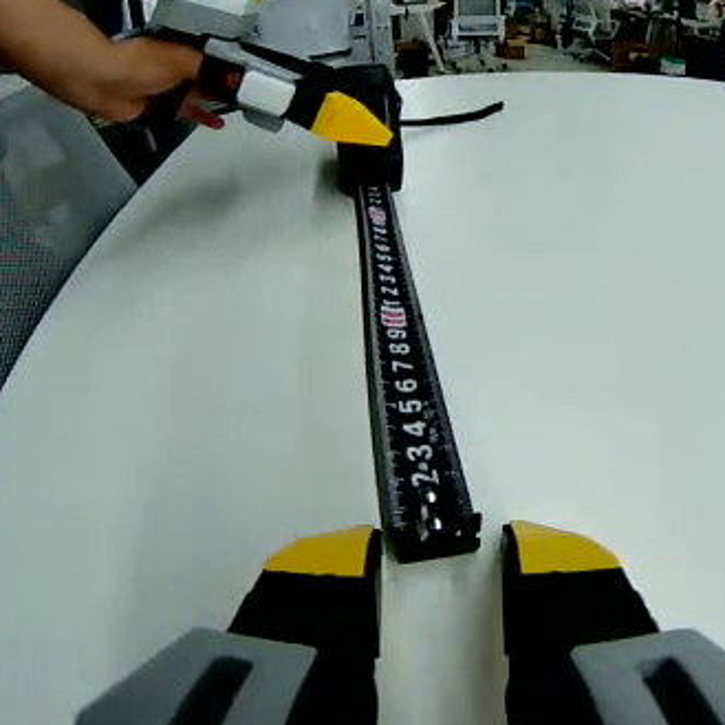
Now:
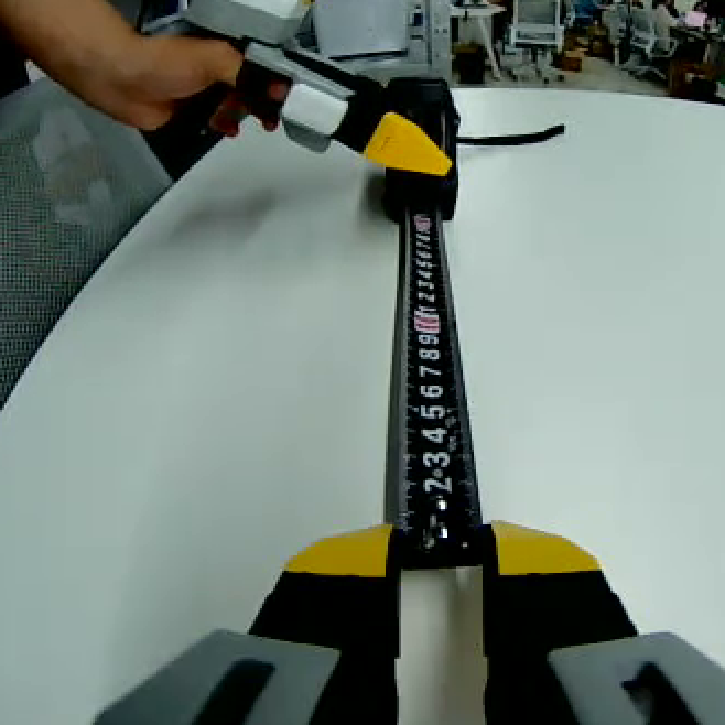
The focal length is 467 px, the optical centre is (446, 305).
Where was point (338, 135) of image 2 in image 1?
[288, 114]
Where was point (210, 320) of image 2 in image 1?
[189, 299]
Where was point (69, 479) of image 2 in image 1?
[68, 454]
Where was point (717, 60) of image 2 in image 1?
[659, 37]
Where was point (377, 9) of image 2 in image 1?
[319, 12]
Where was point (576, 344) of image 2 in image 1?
[526, 284]
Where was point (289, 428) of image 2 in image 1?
[272, 377]
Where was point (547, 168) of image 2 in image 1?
[493, 145]
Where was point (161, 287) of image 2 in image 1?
[140, 278]
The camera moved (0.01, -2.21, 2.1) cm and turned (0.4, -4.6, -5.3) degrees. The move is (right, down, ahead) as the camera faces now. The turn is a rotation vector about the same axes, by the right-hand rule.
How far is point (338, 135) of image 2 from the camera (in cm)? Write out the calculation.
In image 1: (288, 114)
Lens distortion: too large to triangulate
Depth: about 25.3 cm
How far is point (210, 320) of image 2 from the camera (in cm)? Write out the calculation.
In image 1: (189, 299)
Lens distortion: too large to triangulate
Depth: about 22.1 cm
